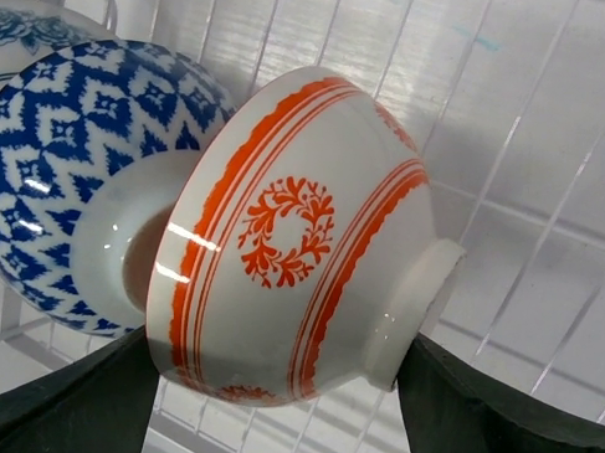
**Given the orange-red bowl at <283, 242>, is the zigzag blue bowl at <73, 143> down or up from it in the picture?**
up

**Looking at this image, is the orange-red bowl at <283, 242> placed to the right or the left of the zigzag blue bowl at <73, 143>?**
right

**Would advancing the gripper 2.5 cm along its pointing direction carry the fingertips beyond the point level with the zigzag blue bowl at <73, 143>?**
no

